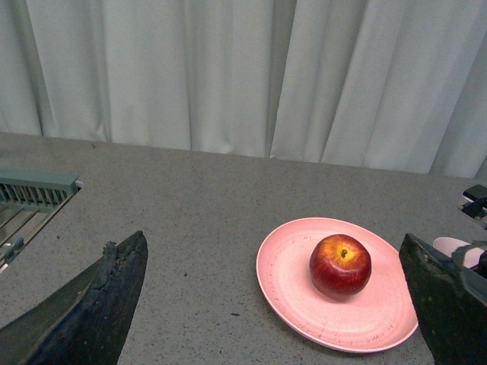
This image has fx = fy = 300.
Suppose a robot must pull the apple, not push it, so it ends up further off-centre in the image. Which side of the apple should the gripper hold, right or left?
Right
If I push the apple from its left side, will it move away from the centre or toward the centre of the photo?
Away from the centre
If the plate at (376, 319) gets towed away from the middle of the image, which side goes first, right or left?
Right
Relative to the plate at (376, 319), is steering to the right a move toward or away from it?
Toward
